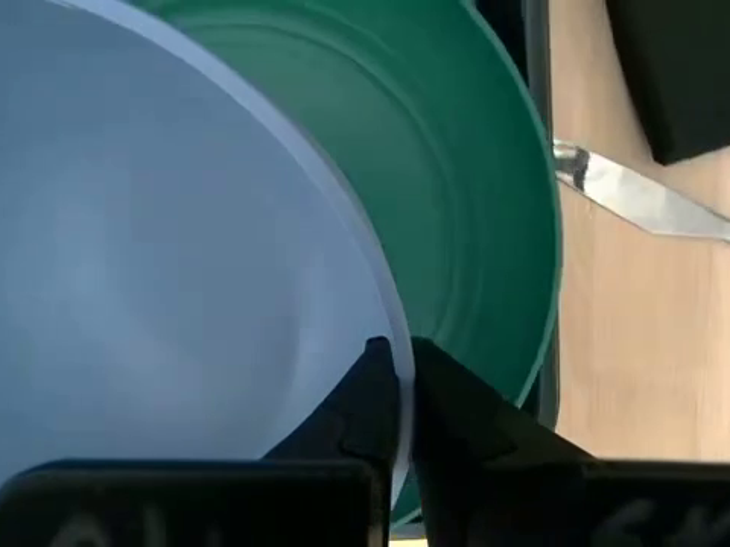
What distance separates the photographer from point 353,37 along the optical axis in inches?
7.06

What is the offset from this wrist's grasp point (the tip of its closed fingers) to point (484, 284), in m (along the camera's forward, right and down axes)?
(0.075, 0.037, -0.016)

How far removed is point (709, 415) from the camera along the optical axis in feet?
0.660

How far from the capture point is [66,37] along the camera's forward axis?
94 millimetres

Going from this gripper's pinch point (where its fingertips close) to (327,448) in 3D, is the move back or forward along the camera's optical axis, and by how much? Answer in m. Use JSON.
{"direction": "back", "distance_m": 0.050}

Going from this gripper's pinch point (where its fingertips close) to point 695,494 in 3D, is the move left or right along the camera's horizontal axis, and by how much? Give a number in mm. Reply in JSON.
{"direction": "right", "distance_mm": 16}

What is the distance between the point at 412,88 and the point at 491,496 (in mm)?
156

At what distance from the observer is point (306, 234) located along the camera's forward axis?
109 millimetres

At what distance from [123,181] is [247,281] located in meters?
0.037

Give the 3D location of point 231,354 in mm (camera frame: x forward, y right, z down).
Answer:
(129, -35, 22)

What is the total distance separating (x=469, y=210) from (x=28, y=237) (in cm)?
13.9

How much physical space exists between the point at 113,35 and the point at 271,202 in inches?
1.72

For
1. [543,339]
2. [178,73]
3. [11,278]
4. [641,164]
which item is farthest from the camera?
[641,164]

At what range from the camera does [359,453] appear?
0.059 metres

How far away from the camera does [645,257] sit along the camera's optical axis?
194mm

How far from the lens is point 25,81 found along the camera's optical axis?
4.00 inches

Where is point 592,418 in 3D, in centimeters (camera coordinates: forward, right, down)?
(20.5, 9.4, 6.0)

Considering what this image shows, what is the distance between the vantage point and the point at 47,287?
126 millimetres

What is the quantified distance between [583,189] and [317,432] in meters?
0.166

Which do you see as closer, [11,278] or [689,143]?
[11,278]

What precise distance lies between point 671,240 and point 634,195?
2.3 centimetres

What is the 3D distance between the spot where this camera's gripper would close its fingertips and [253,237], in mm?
45

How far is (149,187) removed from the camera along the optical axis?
11.5cm

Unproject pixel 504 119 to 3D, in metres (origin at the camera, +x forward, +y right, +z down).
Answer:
(0.167, 0.047, -0.052)

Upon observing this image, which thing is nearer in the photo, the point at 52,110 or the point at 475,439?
the point at 475,439

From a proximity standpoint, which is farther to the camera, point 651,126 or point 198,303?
point 651,126

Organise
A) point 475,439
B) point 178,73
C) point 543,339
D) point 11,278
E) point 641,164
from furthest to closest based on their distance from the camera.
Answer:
point 641,164 > point 543,339 > point 11,278 > point 178,73 > point 475,439
